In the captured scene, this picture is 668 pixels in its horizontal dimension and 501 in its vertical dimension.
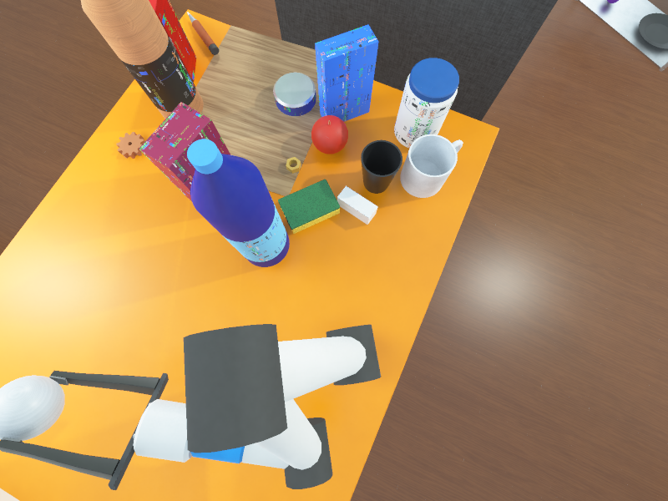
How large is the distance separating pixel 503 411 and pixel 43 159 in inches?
91.08

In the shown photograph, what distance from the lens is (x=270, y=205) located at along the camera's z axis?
1.492ft

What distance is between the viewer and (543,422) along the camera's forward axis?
131.0 cm

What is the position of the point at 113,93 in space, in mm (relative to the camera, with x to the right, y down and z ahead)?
(-1115, -790, 1737)

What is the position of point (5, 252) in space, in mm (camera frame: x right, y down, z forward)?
(-609, 4, 638)

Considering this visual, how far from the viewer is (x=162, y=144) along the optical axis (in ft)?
1.61

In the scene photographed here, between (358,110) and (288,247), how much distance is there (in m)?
0.31

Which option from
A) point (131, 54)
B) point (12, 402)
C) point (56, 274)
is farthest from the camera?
point (56, 274)

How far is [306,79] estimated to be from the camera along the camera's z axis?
0.69 meters

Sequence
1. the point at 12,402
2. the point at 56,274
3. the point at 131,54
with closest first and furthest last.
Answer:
1. the point at 12,402
2. the point at 131,54
3. the point at 56,274

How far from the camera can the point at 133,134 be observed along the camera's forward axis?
69.0 cm

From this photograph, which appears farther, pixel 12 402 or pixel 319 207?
pixel 319 207

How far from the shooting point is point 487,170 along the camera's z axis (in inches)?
63.00

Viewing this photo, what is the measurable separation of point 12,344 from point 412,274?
0.70 meters

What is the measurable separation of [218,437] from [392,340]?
448mm

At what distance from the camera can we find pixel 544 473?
4.145 ft

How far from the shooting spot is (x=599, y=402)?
4.352ft

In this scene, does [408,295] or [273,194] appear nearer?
[408,295]

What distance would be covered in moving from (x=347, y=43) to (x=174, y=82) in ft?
1.04

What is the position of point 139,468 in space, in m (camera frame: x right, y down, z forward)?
(-0.306, 0.341, 0.540)

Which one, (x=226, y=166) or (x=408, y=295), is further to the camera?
(x=408, y=295)

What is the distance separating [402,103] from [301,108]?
0.661ft

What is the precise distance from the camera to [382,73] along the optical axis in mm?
1181
